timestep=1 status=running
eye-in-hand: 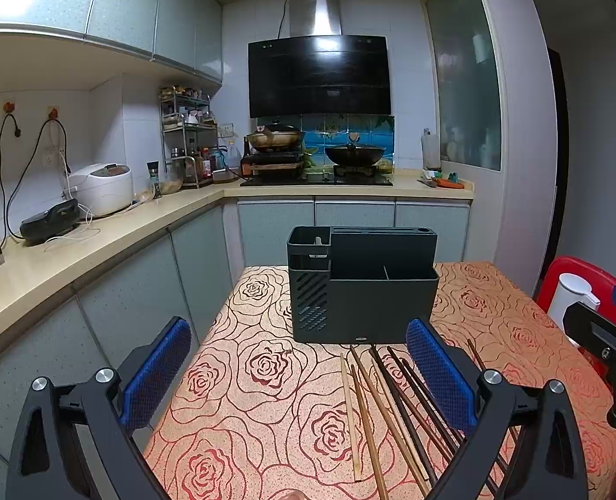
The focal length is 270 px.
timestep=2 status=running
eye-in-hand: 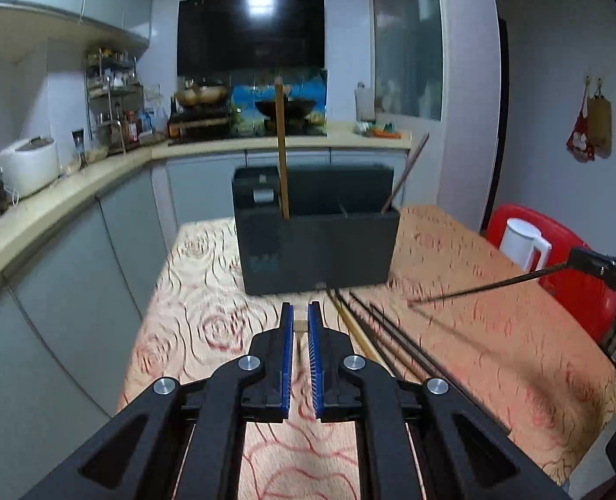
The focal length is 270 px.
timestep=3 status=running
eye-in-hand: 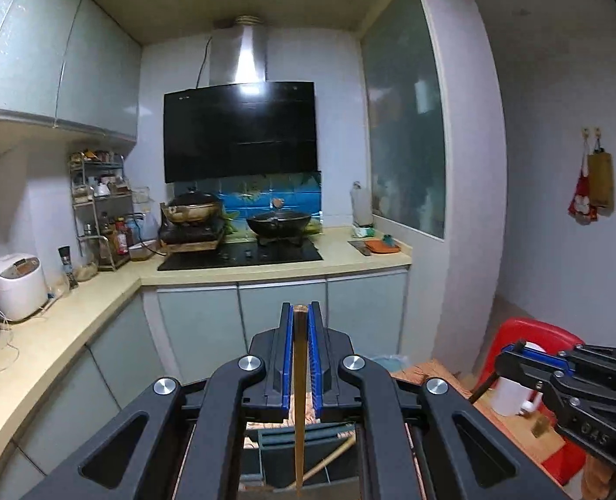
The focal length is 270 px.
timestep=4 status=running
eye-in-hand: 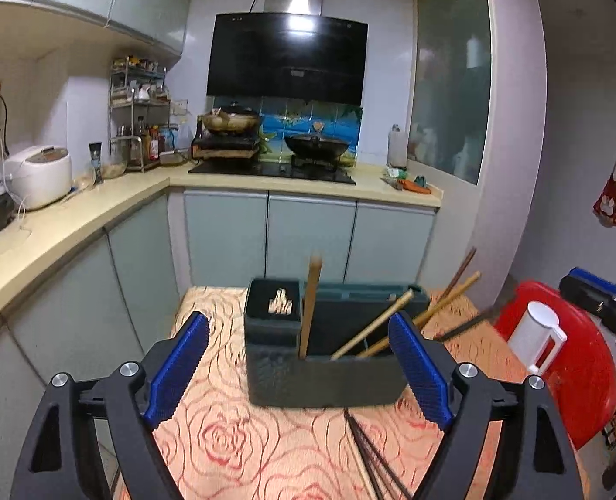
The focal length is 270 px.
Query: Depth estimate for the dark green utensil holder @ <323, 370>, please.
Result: 0.273 metres
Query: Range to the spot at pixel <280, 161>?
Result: 1.367 metres
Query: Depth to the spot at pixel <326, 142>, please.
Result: 1.119 metres
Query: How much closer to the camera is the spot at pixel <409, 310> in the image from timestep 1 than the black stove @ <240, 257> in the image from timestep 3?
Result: 0.842 metres
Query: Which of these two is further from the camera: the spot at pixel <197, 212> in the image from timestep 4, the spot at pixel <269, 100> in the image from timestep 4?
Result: the spot at pixel <269, 100> in the image from timestep 4
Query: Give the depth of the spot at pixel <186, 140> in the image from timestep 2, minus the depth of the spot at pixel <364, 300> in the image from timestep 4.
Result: 0.837 metres
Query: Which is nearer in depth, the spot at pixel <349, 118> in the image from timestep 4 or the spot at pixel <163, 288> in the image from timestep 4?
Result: the spot at pixel <163, 288> in the image from timestep 4
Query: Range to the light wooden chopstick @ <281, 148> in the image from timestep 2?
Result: 0.236 metres
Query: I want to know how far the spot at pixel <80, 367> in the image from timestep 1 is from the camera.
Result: 0.407 metres
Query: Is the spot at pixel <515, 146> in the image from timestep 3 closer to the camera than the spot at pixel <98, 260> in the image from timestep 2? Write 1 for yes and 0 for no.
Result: 0
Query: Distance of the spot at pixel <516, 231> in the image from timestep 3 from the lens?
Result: 1.738 metres
